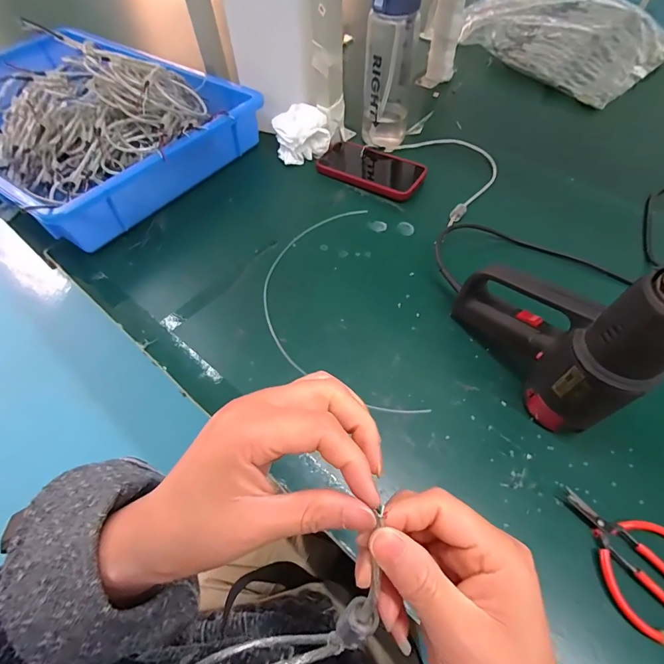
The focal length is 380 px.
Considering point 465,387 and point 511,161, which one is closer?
point 465,387

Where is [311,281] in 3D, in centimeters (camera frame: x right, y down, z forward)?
(-2.7, -6.5, 48.8)

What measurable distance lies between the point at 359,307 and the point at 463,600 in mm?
343

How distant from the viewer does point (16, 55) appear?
2.344ft

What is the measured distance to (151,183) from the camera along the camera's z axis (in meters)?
0.51

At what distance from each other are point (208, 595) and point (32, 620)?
28.3 centimetres

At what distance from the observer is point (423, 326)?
1.474 feet

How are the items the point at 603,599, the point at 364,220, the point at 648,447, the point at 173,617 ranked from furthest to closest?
1. the point at 364,220
2. the point at 648,447
3. the point at 603,599
4. the point at 173,617

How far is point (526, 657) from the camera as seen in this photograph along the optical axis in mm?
146

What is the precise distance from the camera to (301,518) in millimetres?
163

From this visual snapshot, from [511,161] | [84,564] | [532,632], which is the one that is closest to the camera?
[532,632]

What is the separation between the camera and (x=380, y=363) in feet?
1.40

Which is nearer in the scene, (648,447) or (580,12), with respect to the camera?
(648,447)

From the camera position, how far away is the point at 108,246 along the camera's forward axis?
513 mm

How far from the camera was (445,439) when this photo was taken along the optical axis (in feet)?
1.24

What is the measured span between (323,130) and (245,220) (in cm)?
19.5

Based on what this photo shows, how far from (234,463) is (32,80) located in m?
0.66

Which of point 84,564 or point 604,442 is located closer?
point 84,564

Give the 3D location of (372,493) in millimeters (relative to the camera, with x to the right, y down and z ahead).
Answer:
(18, 70, 165)

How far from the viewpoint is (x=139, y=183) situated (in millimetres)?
499

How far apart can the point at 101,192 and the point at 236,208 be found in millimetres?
174

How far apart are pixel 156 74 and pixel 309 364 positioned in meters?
0.48

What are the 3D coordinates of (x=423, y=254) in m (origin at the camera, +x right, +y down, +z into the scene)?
(0.124, -0.104, 0.508)
